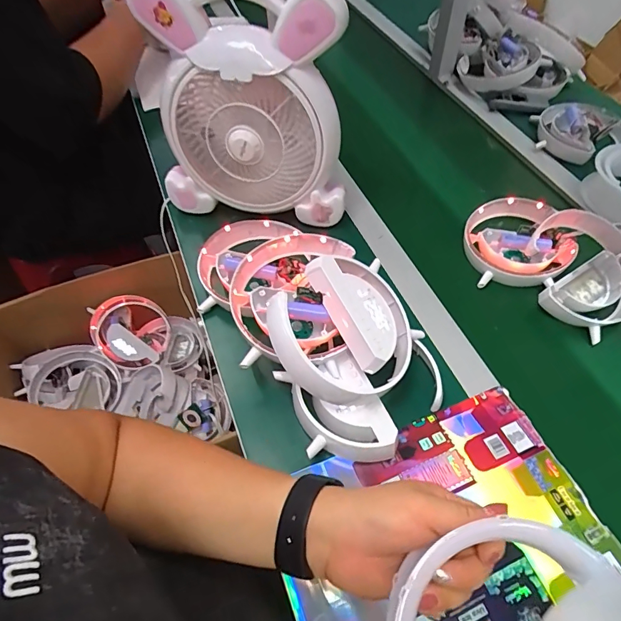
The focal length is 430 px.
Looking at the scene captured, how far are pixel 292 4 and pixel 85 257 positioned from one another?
97.0cm

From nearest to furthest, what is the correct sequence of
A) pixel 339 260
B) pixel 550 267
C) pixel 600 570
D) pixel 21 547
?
pixel 21 547 < pixel 600 570 < pixel 339 260 < pixel 550 267

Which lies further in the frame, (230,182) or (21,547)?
(230,182)

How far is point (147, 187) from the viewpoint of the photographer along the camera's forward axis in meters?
0.985

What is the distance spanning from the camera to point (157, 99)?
2.868 feet

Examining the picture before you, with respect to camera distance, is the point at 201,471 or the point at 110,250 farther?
the point at 110,250

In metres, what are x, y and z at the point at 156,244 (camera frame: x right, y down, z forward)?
(-0.411, -0.175, 1.178)

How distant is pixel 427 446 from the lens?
427mm

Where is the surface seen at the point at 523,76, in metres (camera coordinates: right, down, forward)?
(0.398, -0.434, 0.789)

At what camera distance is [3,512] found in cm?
19.1

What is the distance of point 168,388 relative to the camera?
99.4 cm

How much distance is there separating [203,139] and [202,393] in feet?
1.719

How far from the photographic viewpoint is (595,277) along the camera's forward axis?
0.543m

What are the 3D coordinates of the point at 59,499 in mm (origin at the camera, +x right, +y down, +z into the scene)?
(-123, 94, 214)

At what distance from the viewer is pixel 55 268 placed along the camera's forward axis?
119.9 centimetres

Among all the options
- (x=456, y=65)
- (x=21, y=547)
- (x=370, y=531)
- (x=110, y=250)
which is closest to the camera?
(x=21, y=547)

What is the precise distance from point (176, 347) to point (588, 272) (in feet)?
2.891

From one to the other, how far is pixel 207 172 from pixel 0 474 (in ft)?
1.615

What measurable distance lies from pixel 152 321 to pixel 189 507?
0.819 meters

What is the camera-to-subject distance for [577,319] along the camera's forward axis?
0.511 meters

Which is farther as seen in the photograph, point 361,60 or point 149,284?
point 149,284

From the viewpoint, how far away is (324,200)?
1.944 feet

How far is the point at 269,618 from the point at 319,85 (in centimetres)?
56.5
